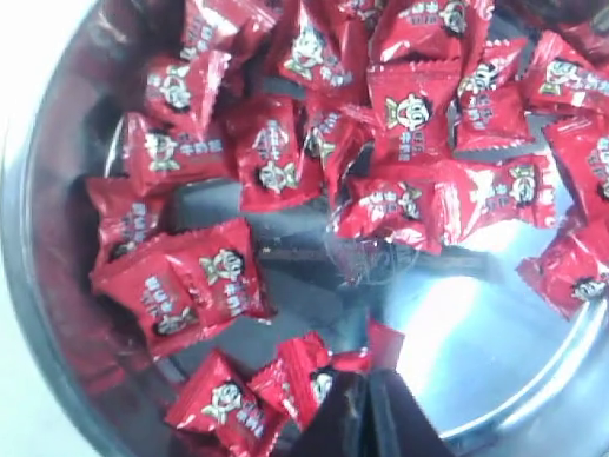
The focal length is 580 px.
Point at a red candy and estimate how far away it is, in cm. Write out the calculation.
Pixel: (575, 271)
Edge pixels: (561, 237), (602, 295)
Size in the image = √((602 - 561)² + (295 - 237)²) = 71 px
True size ≈ 2.6 cm
Distance = focal length × true size / size in the image = 580 × 2.6 / 71 = 21.2 cm
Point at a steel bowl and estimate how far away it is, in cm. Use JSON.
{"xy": [541, 399], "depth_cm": 23.1}
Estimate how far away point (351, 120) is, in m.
0.206
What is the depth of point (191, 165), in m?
0.204
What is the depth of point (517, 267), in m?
0.228
